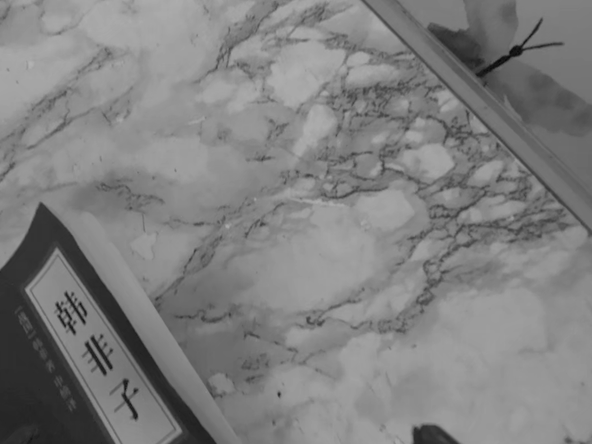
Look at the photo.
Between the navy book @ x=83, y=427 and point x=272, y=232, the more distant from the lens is point x=272, y=232.
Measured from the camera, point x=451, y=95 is 27.2 centimeters away.
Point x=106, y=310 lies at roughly 14.2 centimeters from the camera.
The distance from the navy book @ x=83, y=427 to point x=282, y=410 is 9.0 centimeters.
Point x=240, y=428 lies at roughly 17.5 centimeters from the camera.
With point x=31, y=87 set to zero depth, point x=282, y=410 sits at -4.0 centimeters.
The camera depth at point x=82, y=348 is 14.3 centimeters.
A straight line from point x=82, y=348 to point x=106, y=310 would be 2.0 centimeters long.
